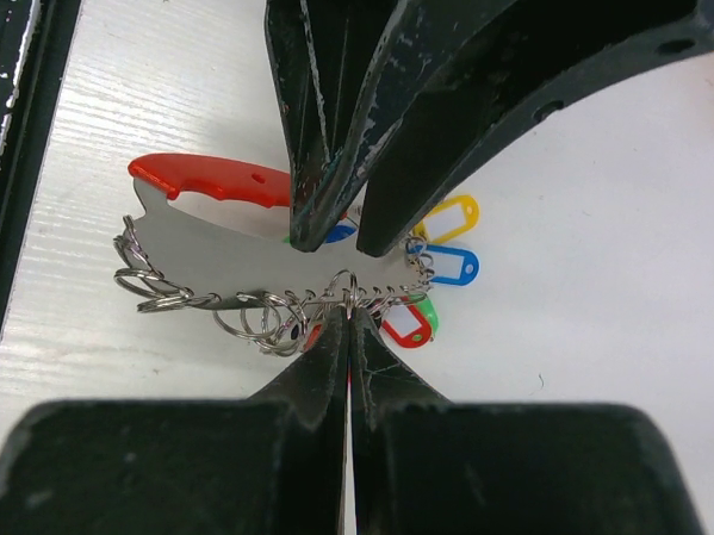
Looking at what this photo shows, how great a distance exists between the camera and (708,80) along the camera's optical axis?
385mm

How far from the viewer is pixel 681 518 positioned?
29mm

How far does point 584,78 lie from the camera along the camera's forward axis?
113 millimetres

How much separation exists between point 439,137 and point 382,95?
0.123 ft

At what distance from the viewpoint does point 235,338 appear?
0.23 meters

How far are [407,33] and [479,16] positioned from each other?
0.048 ft

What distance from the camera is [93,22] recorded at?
0.21 m

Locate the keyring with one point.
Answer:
[225,256]

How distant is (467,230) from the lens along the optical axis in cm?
29.0

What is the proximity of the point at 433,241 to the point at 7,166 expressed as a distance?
0.703ft

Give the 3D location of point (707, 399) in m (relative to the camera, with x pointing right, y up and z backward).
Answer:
(0.292, -0.110, -0.384)

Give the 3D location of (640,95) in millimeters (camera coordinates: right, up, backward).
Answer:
(218, 132, -353)

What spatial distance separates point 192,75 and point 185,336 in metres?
0.13

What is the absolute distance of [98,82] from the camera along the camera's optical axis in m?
0.21

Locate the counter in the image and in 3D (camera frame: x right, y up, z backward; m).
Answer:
(595, 358), at (0.172, -0.065, -0.334)

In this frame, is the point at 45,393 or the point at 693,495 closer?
the point at 45,393

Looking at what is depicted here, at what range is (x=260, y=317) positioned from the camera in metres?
0.23

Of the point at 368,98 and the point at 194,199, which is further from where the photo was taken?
the point at 194,199

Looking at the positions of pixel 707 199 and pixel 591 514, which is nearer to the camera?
pixel 591 514
